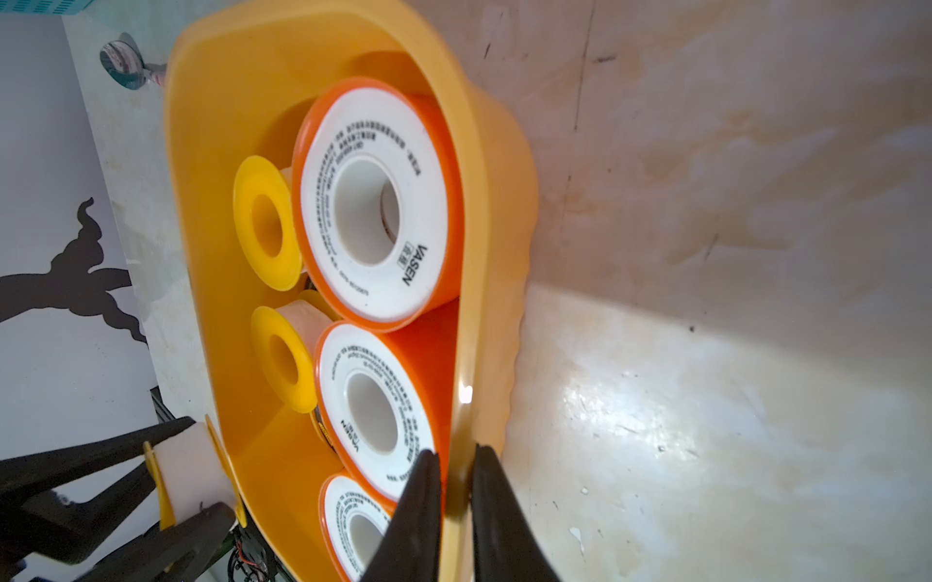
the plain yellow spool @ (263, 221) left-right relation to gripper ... left
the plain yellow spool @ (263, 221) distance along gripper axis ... 3.8 in
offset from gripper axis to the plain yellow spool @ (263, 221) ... 3.9 in left; 1.6 in up
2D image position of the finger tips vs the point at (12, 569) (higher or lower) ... higher
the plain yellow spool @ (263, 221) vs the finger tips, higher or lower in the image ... higher
